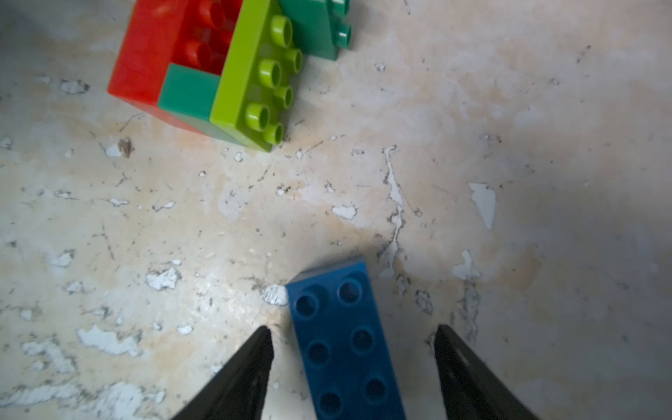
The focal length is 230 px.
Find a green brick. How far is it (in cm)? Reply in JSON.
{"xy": [255, 92], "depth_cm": 8.6}
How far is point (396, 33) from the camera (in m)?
0.113
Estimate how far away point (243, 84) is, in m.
0.081
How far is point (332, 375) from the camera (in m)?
0.083
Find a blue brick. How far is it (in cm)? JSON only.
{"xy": [332, 302], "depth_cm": 8.6}
